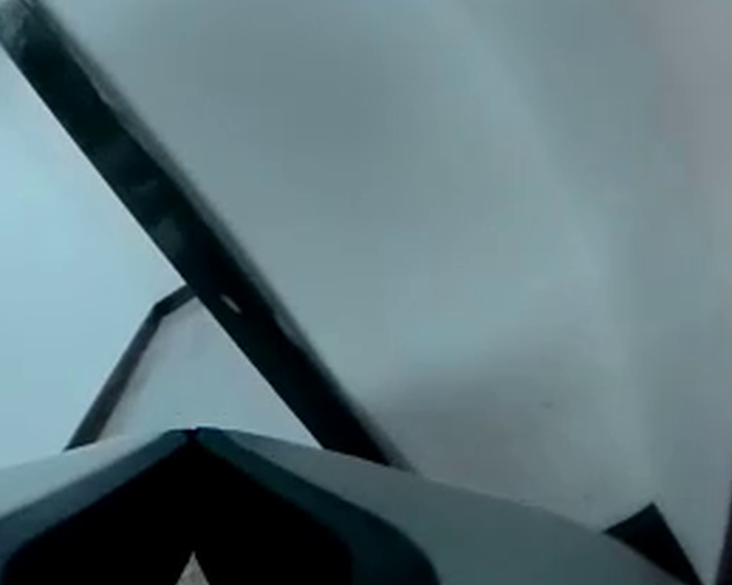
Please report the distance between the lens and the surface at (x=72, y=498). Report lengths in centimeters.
Estimated at 6.5cm.
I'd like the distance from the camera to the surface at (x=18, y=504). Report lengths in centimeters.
About 5.8cm from the camera.
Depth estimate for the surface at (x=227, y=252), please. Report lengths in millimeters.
It's roughly 397mm from the lens.
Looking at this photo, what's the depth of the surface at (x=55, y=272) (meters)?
Approximately 2.436m.
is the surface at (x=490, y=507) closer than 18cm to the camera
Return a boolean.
True
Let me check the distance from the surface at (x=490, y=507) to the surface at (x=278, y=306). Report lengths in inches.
Around 14.7in, point to point.
